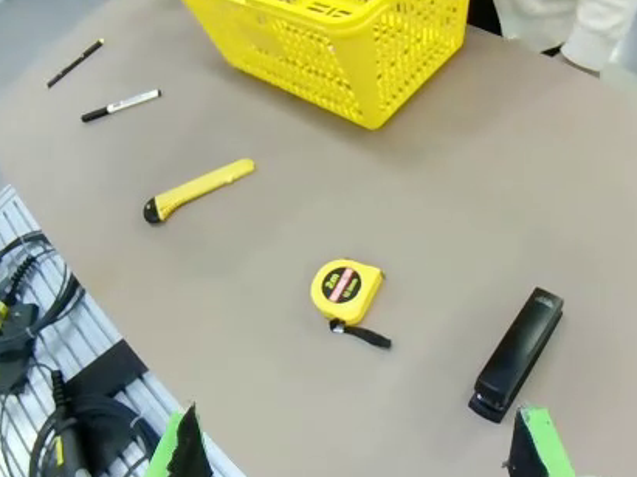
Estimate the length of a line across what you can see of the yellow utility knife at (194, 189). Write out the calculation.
Physical size ≈ 14.1 cm
Opposite edges: (144, 217), (247, 160)
Size in the image = √((247 − 144)² + (217 − 160)²) = 118 px
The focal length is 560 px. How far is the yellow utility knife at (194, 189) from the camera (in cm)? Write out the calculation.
Depth = focal length × physical size / size in the image = 560 × 14.1 / 118 = 66.9 cm
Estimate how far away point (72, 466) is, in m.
0.60
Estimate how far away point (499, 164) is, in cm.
59.0
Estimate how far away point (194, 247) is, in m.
0.62
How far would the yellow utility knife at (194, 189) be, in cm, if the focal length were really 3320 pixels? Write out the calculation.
Depth = focal length × physical size / size in the image = 3320 × 14.1 / 118 = 396.7 cm
